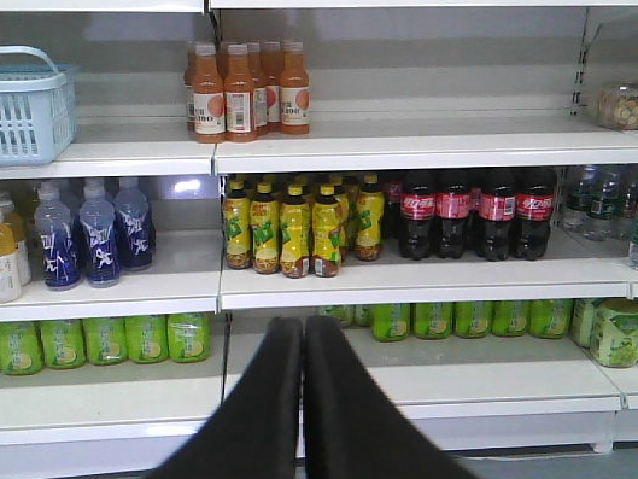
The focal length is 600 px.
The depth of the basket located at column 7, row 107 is 35.6in.
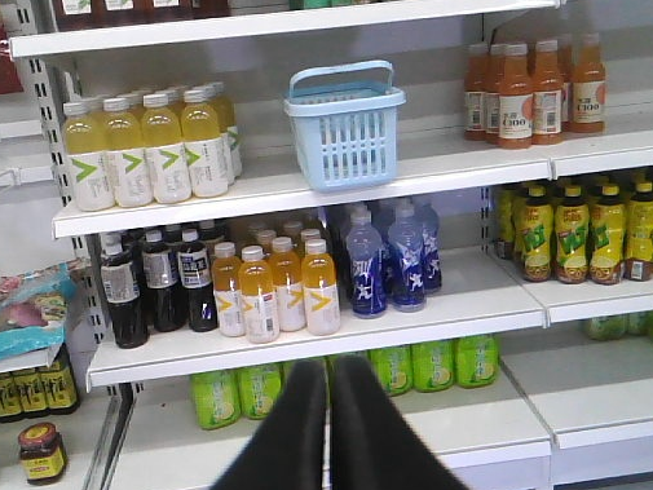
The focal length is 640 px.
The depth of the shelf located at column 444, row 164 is 46.9in.
